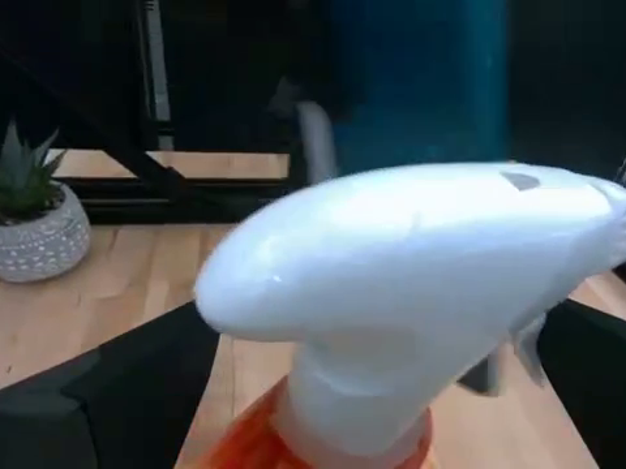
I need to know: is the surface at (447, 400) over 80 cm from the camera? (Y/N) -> N
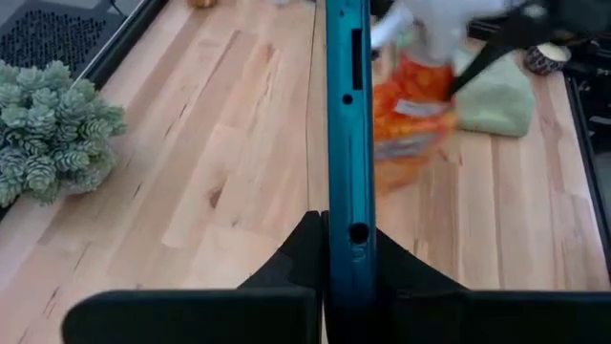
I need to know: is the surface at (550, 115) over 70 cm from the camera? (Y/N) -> N
